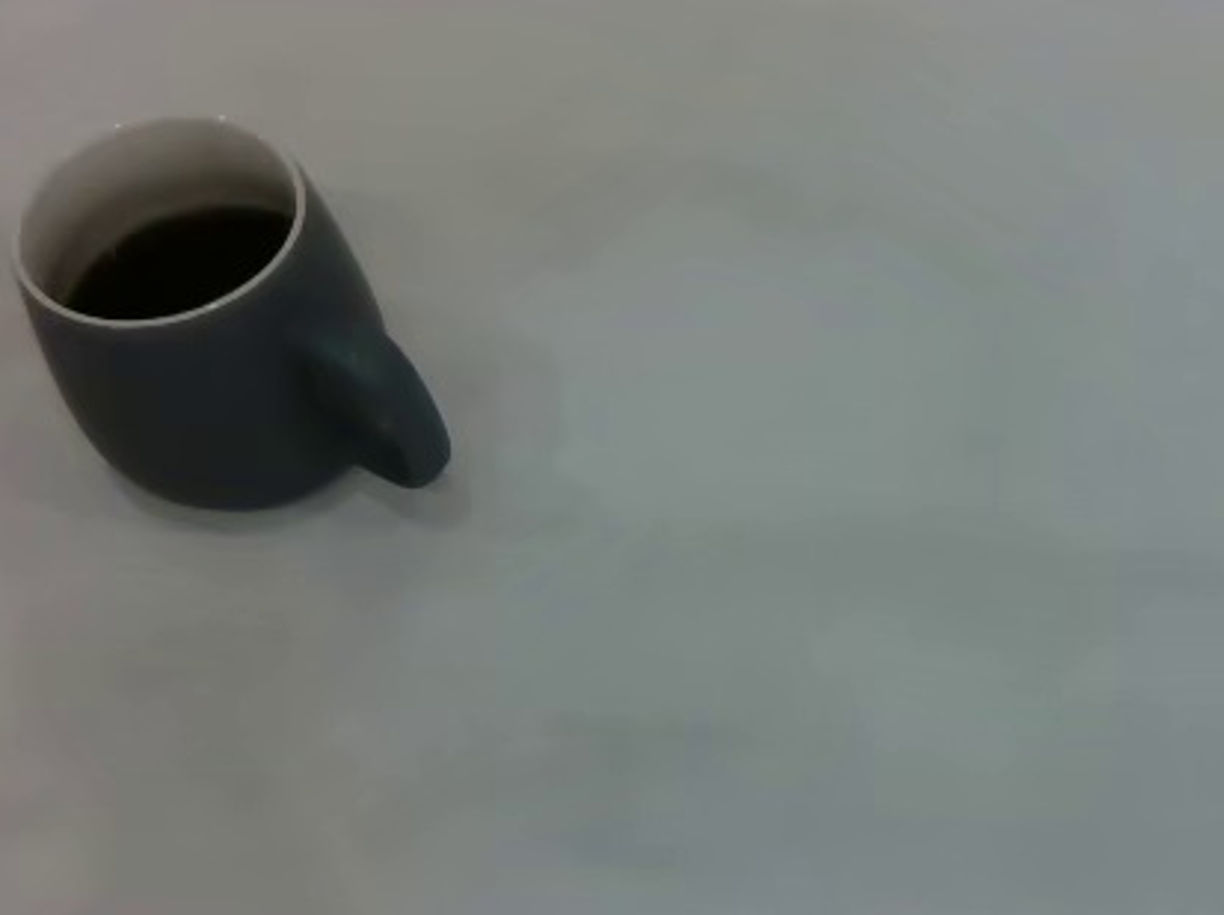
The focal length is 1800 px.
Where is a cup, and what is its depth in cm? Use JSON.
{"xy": [226, 362], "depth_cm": 52.0}
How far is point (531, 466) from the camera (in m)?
0.59
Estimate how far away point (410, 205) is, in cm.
64.2
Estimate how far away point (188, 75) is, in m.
0.67
